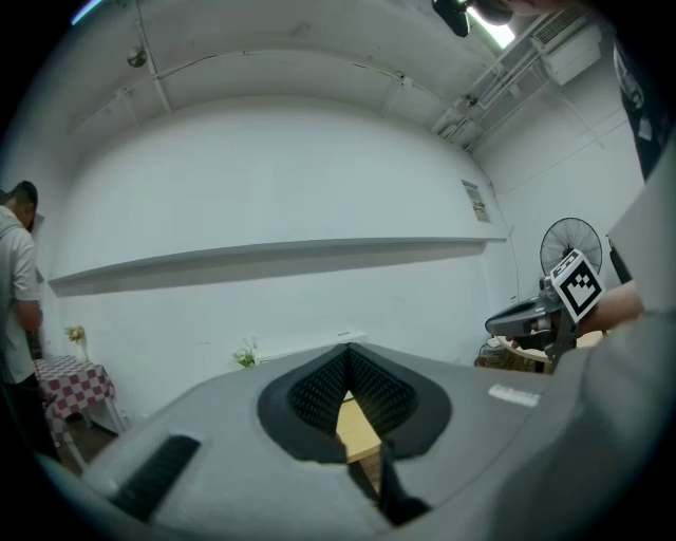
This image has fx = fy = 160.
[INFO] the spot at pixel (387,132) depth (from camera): 1251 mm
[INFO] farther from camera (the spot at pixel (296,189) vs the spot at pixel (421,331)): The spot at pixel (421,331)
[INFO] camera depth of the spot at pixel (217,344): 720 mm
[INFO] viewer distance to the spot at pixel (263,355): 475 mm
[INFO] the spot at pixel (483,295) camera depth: 1404 mm
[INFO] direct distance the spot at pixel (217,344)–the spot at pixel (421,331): 1371 mm
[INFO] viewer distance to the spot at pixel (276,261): 907 mm
